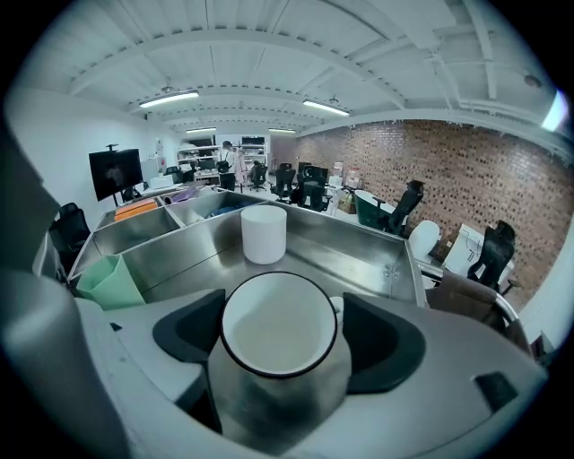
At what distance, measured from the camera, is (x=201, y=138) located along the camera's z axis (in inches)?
163.65

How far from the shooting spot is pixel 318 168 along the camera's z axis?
6.644ft

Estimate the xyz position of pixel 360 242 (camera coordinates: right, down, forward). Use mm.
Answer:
(158, 31, 255)

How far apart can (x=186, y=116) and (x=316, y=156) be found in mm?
4699

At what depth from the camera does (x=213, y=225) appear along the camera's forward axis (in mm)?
257

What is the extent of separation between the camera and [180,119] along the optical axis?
3.028 metres

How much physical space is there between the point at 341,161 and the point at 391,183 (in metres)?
1.784

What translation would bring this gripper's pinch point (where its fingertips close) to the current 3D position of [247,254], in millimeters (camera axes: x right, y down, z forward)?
(-64, -1, 153)

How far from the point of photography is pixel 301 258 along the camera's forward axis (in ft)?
0.896

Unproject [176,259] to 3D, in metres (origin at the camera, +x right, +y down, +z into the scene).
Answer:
(-0.193, 0.058, 0.204)

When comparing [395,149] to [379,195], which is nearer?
[395,149]

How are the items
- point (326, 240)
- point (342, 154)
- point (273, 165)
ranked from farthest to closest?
point (273, 165)
point (342, 154)
point (326, 240)

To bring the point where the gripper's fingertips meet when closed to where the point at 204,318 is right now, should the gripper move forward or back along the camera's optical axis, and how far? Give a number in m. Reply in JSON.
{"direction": "back", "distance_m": 0.046}

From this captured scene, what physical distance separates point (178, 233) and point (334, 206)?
3.169m

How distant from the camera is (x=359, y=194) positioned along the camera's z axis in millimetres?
2788

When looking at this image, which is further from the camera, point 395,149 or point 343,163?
point 343,163

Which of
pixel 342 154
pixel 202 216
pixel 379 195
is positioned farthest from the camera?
pixel 342 154

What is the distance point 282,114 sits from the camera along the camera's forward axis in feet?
12.111

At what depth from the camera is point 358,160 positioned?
3.208 meters

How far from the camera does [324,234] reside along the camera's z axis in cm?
30.0

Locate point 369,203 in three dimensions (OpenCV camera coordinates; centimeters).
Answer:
(166.9, -47.2, 231.5)

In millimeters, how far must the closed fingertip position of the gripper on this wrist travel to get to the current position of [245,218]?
148

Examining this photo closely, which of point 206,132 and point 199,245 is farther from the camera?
point 206,132

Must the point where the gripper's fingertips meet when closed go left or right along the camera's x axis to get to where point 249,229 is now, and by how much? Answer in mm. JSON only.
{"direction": "left", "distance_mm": 50}

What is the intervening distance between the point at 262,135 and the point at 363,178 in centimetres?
382.2

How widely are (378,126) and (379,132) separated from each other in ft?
0.517

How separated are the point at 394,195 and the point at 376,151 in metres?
1.188
